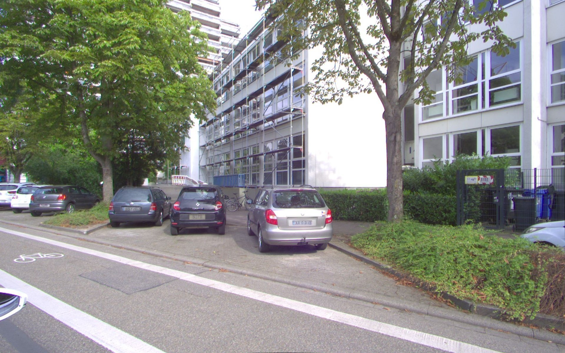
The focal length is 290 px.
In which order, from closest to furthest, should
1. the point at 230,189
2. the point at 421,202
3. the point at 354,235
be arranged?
the point at 354,235 → the point at 421,202 → the point at 230,189

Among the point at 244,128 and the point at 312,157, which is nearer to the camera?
the point at 312,157

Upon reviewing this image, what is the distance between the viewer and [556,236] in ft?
16.2

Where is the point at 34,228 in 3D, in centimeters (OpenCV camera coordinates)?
(-884, 159, 1030)

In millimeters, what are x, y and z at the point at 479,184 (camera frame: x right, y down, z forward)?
(6370, 73, 9348)

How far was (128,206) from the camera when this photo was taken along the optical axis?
9952 millimetres

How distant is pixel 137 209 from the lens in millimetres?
9988

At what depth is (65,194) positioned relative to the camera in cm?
1388

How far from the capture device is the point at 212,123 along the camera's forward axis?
2909cm

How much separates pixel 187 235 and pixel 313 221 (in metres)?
4.62

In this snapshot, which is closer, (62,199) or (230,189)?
(62,199)

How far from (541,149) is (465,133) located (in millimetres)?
3177

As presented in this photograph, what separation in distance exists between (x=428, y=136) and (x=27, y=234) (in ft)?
61.8

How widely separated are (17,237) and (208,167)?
22.9 m

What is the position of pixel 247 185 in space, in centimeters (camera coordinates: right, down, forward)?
(-275, 24, 2232)

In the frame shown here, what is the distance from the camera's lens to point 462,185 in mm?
10125

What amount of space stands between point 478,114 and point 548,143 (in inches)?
127

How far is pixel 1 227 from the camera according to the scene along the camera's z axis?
1047 centimetres

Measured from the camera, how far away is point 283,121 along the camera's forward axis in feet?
60.5

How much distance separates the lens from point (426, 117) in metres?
17.7

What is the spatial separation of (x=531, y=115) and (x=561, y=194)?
6258 mm

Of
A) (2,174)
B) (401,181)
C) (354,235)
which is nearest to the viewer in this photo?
(401,181)

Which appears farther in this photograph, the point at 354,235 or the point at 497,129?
the point at 497,129
